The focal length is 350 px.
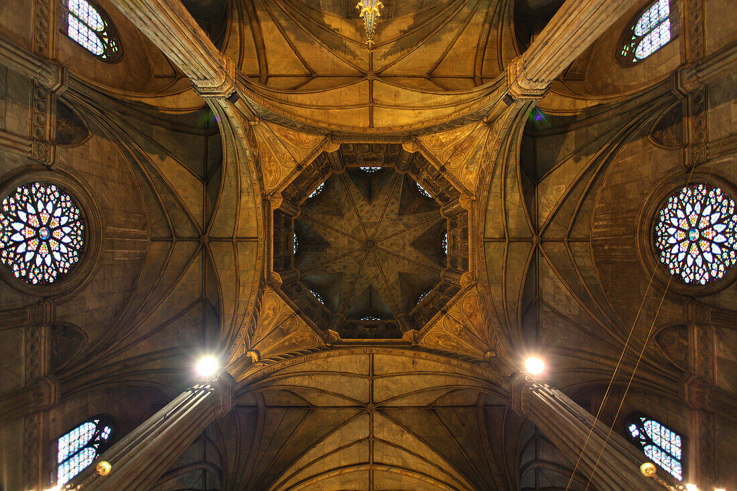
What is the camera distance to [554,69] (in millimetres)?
8953

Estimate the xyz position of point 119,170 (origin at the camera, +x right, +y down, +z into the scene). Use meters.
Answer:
(-9.07, -2.73, 12.78)

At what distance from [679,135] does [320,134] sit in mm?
12131

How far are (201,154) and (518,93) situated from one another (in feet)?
39.4

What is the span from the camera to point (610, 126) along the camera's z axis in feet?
40.8

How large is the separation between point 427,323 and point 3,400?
13.7 m

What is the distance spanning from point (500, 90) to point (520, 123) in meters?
1.72

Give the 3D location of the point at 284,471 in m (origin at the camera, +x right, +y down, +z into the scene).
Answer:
(-3.64, 9.76, 15.16)

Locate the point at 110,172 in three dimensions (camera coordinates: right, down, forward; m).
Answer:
(-9.22, -2.61, 12.55)

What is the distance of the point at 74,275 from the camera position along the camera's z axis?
11617mm

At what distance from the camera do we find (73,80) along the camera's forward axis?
10406 millimetres

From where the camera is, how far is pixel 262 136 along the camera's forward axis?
13.6m

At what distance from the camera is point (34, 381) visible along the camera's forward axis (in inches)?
410

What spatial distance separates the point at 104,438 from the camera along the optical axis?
504 inches

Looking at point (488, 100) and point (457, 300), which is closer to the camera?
point (488, 100)

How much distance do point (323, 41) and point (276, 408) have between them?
16.2 meters

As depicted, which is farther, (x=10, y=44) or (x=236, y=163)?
(x=236, y=163)

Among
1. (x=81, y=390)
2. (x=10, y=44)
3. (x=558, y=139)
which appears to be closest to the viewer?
(x=10, y=44)

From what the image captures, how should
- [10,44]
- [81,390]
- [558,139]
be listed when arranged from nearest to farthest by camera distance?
1. [10,44]
2. [81,390]
3. [558,139]

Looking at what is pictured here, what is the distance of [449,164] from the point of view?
14344mm

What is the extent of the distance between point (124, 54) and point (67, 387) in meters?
11.7

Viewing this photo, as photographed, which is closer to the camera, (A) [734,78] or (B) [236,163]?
(A) [734,78]

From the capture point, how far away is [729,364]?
9.95m
